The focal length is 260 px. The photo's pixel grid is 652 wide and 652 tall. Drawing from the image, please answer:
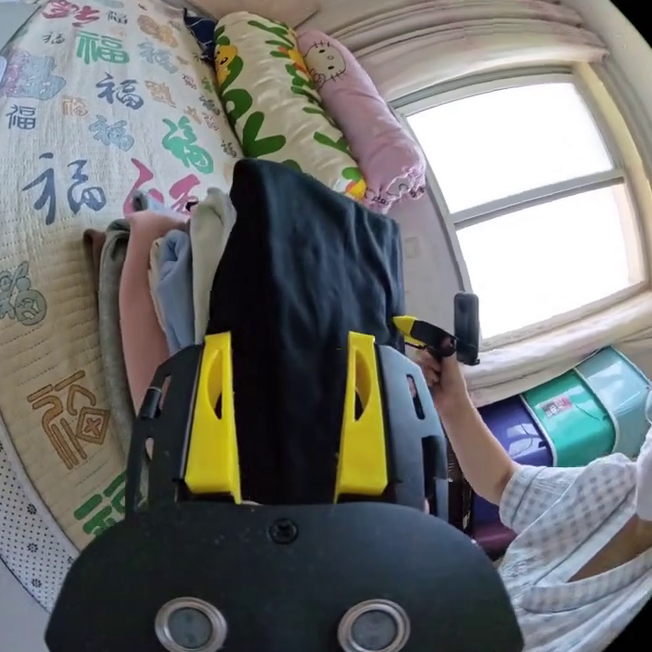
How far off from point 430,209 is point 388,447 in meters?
1.374

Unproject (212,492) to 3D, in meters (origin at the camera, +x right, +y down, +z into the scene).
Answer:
(-0.029, 0.045, 0.056)

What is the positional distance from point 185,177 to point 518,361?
1.446 meters

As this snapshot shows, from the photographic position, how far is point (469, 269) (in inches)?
52.99

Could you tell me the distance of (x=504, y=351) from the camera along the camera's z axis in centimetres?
115.2

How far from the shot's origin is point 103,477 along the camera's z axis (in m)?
0.163

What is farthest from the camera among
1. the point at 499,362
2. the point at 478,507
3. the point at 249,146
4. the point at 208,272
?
the point at 499,362

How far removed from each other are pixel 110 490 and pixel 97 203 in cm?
33.8

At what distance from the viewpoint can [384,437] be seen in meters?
0.074

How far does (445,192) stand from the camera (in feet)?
4.266

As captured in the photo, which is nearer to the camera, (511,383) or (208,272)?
(208,272)

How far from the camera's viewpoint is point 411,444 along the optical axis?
0.238 feet

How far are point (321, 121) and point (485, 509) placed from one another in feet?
5.228

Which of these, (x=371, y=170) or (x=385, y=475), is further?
(x=371, y=170)

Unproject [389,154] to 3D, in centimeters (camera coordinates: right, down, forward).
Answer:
(22.1, -55.4, 72.5)

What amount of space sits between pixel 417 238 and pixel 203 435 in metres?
1.362

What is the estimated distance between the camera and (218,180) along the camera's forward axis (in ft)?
1.573

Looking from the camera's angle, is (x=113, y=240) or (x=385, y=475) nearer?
(x=385, y=475)

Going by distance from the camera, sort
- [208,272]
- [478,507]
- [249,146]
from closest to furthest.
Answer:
1. [208,272]
2. [249,146]
3. [478,507]

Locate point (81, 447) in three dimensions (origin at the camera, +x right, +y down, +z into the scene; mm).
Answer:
(-226, 117, 154)

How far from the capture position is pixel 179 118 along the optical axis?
1.307ft

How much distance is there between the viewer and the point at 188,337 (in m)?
0.198

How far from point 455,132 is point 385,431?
5.842 ft
